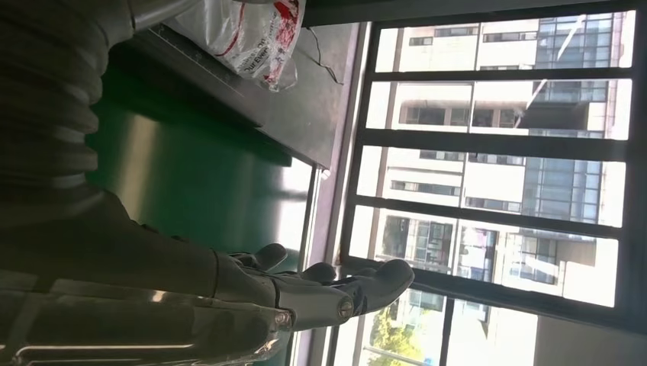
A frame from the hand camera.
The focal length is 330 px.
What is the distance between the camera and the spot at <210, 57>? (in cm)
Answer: 34.4cm.
